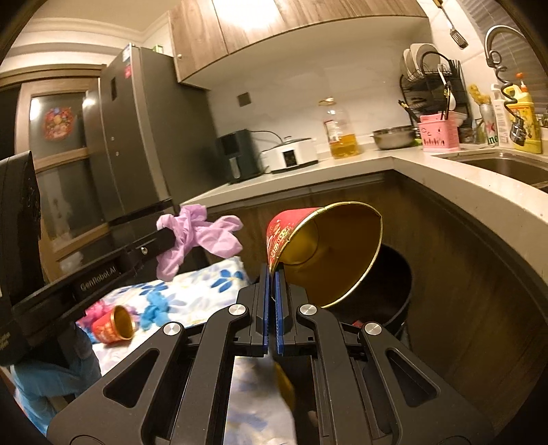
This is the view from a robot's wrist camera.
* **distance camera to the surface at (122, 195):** 95.0cm
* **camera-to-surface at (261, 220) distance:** 89.7cm
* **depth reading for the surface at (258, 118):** 127.1cm
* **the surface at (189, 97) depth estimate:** 110.4cm
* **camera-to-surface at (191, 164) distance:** 110.6cm
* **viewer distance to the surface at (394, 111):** 100.1cm
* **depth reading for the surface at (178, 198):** 98.7cm
